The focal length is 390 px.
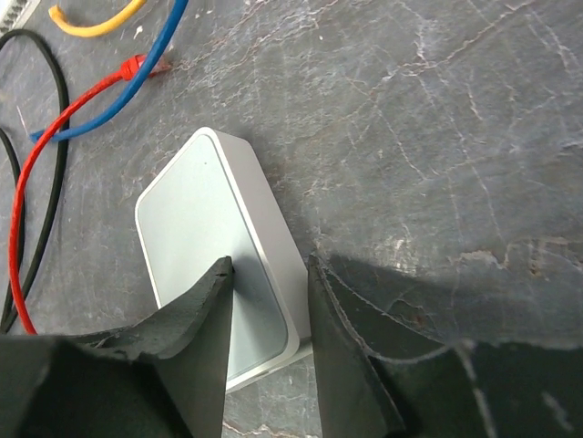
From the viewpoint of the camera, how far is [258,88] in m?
0.182

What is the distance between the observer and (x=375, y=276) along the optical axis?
139 millimetres

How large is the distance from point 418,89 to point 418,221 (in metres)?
0.044

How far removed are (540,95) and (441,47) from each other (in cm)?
3.5

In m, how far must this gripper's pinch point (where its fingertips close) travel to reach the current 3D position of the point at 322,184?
0.037

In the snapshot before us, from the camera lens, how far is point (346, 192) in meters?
0.149

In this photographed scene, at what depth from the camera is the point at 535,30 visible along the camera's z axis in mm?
114

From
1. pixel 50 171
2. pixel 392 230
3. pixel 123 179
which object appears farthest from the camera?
pixel 50 171

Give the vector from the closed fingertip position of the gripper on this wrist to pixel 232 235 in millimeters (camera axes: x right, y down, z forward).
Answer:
(-15, -11, 3)

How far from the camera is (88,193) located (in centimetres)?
28.7

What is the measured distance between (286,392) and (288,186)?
8.5cm

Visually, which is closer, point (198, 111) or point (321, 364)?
point (321, 364)

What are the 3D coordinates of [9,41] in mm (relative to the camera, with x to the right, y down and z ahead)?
(-338, -212, 453)

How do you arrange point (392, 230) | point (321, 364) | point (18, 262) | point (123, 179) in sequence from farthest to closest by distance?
point (18, 262)
point (123, 179)
point (392, 230)
point (321, 364)

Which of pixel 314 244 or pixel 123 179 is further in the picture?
pixel 123 179

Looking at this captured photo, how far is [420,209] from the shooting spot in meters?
0.131

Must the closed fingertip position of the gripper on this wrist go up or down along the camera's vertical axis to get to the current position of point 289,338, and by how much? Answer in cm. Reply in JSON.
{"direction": "down", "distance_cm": 2.3}

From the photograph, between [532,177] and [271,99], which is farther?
[271,99]

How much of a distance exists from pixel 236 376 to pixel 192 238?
0.059 meters

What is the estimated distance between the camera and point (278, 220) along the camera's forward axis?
6.33 inches

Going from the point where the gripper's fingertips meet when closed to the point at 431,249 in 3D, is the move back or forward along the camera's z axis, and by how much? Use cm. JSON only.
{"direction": "back", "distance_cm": 2.2}

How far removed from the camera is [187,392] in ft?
0.225

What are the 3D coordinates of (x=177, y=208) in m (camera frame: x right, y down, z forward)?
(-0.052, -0.005, 0.175)

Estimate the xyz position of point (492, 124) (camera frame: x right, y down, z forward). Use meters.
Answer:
(0.059, -0.028, 0.119)

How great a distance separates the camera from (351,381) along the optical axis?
6.6 centimetres

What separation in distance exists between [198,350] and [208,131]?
11.0cm

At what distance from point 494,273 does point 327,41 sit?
0.107 m
